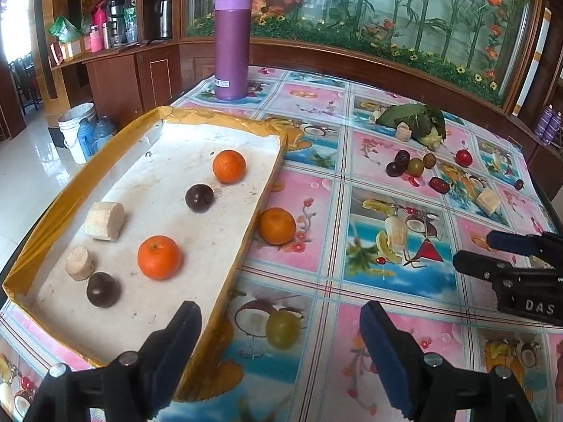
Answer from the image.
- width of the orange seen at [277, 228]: 1.2 in.
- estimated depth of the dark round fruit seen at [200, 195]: 9.5 in.
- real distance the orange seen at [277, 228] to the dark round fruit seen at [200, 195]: 3.2 in.
